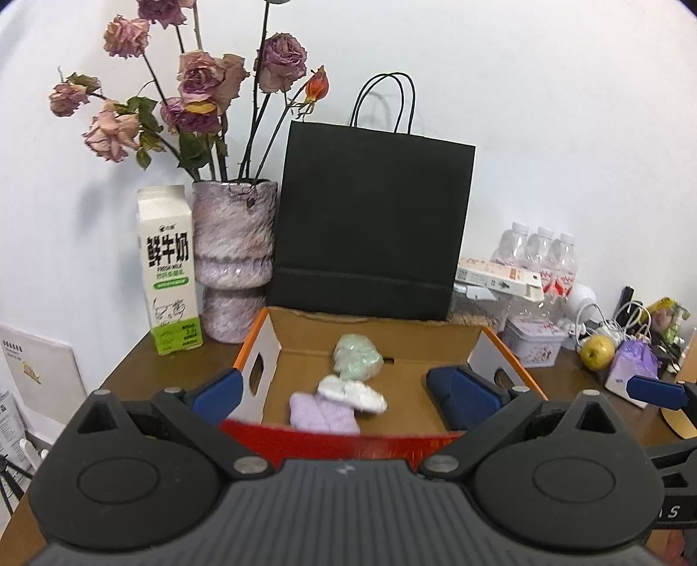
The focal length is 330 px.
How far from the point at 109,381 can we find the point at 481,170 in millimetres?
659

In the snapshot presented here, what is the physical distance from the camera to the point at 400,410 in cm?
37.3

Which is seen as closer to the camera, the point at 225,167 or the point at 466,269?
the point at 225,167

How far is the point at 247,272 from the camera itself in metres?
0.43

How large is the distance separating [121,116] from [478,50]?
56.2cm

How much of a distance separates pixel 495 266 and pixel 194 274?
0.46m

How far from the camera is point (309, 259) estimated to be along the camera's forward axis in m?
0.43

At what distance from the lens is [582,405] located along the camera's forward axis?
2.89 inches

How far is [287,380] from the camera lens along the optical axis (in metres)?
0.40

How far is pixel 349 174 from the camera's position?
15.79 inches

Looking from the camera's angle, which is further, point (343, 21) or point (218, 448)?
point (343, 21)

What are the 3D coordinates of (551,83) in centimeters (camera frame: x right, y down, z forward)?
(39.6, -39.8, 43.8)

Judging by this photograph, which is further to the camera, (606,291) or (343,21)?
(606,291)

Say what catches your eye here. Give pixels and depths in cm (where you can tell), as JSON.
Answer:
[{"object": "lilac wad", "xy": [322, 414], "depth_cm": 29.0}, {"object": "open cardboard box", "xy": [375, 344]}, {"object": "milk carton", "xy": [168, 274], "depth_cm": 38.4}, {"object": "pale green wad", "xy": [357, 358], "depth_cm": 39.0}, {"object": "white wad", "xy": [353, 393], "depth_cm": 31.0}, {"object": "black paper bag", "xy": [370, 227], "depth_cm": 42.2}]

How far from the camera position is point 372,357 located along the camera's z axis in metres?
0.39

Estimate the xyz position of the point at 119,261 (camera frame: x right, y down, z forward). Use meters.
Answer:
(-0.451, -0.055, 0.527)

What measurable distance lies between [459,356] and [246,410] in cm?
33.0

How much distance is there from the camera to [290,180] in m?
0.40
